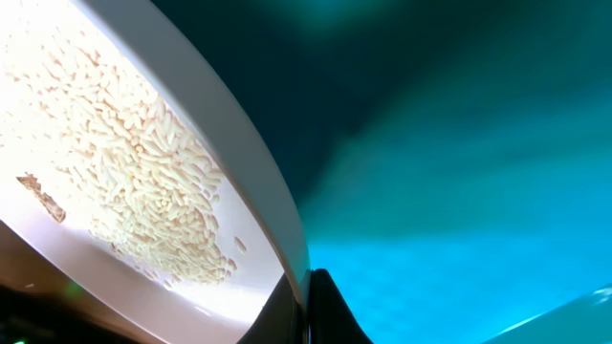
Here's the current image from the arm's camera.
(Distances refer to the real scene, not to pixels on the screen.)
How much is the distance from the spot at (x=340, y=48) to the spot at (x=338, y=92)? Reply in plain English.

The vector from the spot at (x=340, y=48) to the spot at (x=338, y=92) has a length of 15 millimeters.

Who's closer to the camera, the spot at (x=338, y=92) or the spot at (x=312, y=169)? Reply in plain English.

Of the spot at (x=338, y=92) and the spot at (x=312, y=169), the lower depth value goes to the spot at (x=338, y=92).

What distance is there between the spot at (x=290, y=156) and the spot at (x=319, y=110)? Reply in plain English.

From the spot at (x=290, y=156) to the spot at (x=319, y=110) it is 25 millimeters.

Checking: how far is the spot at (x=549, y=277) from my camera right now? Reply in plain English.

The spot at (x=549, y=277) lies at roughly 133 millimeters from the camera.

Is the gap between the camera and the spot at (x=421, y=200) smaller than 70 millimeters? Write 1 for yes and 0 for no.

0

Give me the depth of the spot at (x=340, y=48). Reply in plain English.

In this image, the depth of the spot at (x=340, y=48) is roughly 99 millimeters.

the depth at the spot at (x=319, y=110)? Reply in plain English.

The spot at (x=319, y=110) is at a depth of 114 millimeters.

